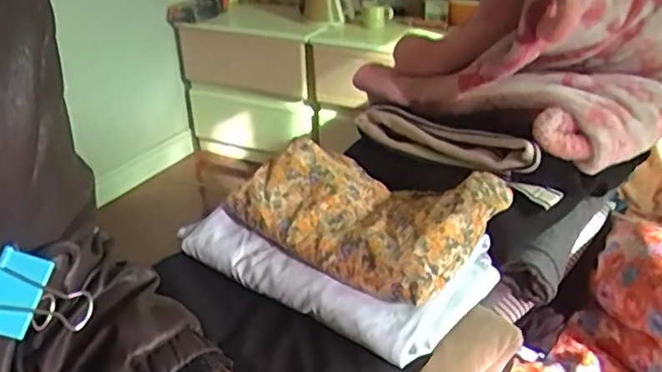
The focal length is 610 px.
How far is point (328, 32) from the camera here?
6.367 feet

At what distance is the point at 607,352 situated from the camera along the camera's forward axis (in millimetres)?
614

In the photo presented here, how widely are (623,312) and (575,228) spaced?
0.093 m

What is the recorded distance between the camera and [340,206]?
57.8 centimetres

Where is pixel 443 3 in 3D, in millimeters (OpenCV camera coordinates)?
(337, -544, 1832)

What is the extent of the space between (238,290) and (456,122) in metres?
0.276

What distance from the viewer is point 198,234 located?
1.963 ft

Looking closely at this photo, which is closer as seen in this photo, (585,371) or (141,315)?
(141,315)

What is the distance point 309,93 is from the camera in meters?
1.915

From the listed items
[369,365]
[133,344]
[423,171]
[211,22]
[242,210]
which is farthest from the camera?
[211,22]

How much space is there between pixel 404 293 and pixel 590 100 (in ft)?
0.773

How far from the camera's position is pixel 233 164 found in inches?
86.29

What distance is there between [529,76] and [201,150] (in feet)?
5.976

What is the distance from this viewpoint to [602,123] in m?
0.543

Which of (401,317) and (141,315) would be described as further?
(401,317)

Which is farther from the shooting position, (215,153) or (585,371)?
(215,153)

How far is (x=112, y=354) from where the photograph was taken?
384 millimetres

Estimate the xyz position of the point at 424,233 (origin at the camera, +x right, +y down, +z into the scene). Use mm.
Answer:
(77, 39, 506)

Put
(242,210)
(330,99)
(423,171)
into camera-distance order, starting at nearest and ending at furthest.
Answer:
(242,210) → (423,171) → (330,99)

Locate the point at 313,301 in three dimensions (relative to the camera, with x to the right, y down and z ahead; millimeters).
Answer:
(-15, 97, 515)

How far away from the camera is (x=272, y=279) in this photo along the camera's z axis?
21.12 inches

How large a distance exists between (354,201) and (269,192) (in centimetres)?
8.3

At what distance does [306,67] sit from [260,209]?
4.526ft
